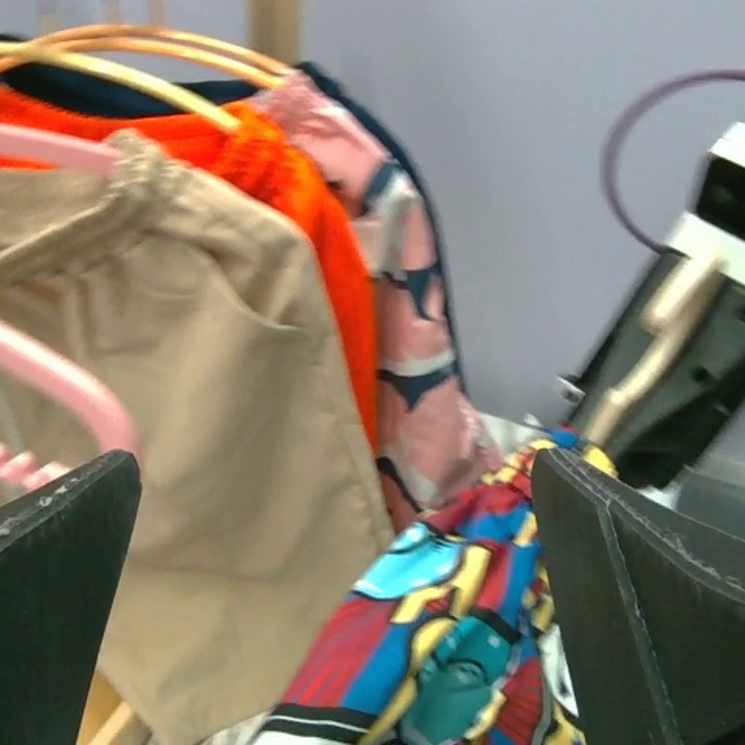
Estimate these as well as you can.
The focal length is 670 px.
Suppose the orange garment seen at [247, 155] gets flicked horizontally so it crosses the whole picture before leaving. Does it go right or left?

Right

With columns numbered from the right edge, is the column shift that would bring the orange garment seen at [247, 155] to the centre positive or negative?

Negative

